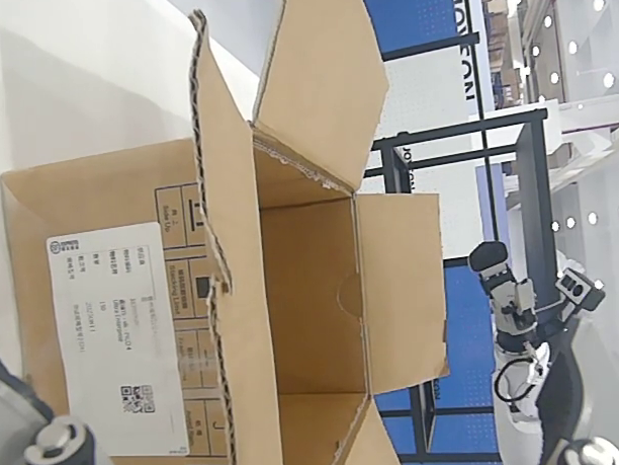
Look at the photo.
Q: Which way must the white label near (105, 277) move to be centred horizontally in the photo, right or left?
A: right
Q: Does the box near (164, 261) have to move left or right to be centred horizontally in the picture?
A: right
